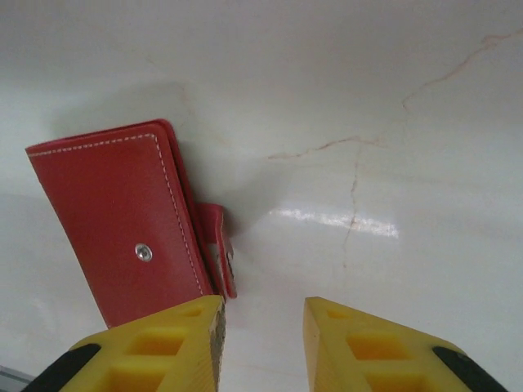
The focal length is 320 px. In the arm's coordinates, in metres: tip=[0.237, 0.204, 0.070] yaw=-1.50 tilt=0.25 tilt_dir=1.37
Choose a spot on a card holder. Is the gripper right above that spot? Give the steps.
Card holder: pixel (115, 184)
Going straight down, the gripper lands at: (293, 224)
Offset right in the image: about -0.077 m
Offset up in the image: about 0.018 m
Image right, in the arm's axes = (cos(yaw), sin(yaw)) = (cos(-1.50), sin(-1.50)) = (0.071, -0.997)
Image up, in the arm's axes = (-sin(yaw), cos(yaw)) = (0.997, 0.071)
Move = offset right * image right + offset up * image up = -0.077 * (0.071, -0.997) + 0.018 * (0.997, 0.071) = (0.012, 0.078) m
Goal = tip + move = (0.237, 0.204) + (0.012, 0.078) = (0.249, 0.282) m
Length of the move = sqrt(0.012^2 + 0.078^2) = 0.079 m
Lined up (within 0.02 m)? 0.079 >= 0.02, so no
